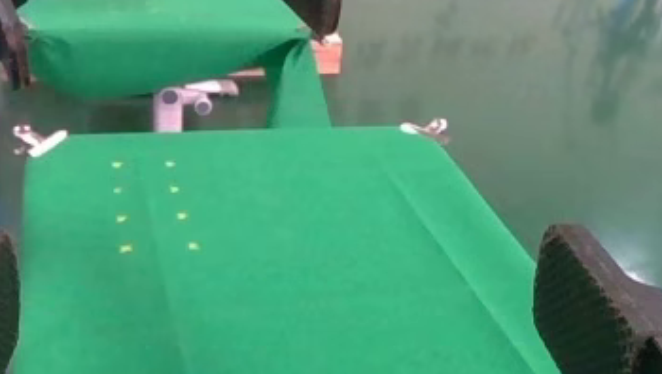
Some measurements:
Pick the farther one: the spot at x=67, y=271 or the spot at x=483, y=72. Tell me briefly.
The spot at x=483, y=72.
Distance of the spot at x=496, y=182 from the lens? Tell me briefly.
I'd say 2.34 m.
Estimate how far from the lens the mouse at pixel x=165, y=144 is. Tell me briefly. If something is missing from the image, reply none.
none
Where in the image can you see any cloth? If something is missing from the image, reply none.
x=278, y=308
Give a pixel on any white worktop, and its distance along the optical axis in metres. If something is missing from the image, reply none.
none
